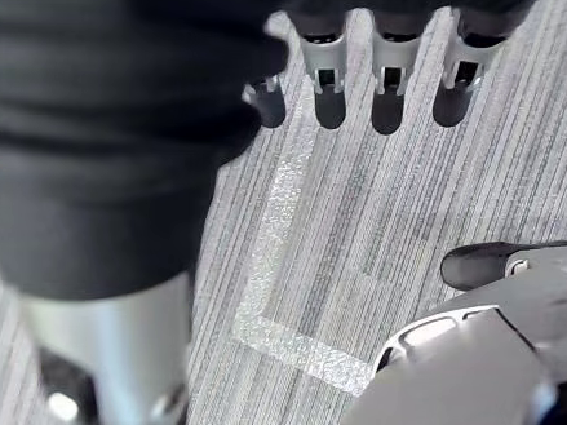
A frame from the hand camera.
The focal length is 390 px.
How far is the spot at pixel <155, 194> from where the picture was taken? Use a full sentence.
Along the camera's viewing axis, the spot at pixel <155, 194> is 6.3 cm out.

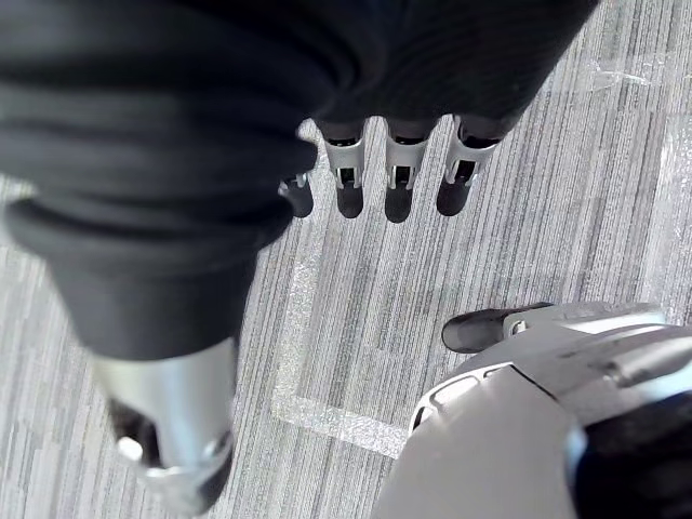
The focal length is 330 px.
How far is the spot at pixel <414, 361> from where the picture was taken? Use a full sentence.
Along the camera's viewing axis, the spot at pixel <414, 361> is 57.4 cm out.

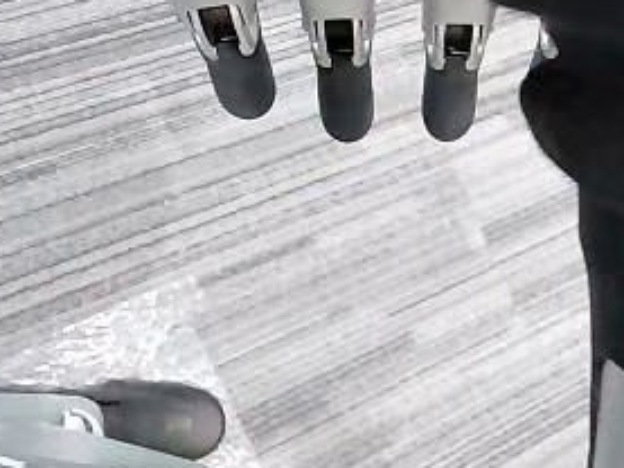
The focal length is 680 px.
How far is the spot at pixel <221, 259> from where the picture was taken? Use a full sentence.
Along the camera's viewing axis, the spot at pixel <221, 259> is 56.5 cm out.

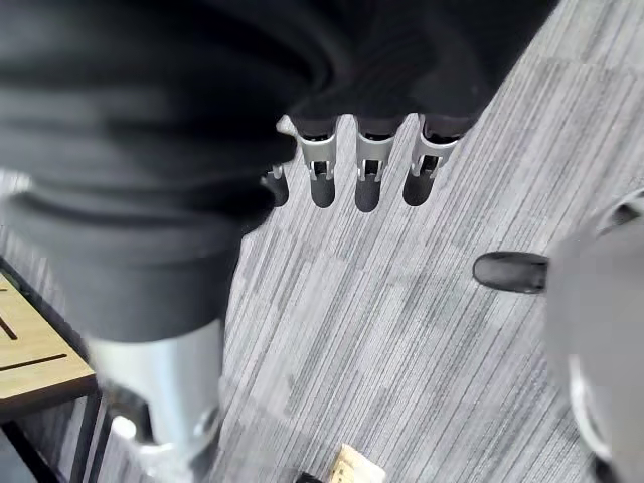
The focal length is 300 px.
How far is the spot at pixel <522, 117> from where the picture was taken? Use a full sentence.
Along the camera's viewing axis, the spot at pixel <522, 117> is 54.3 cm out.

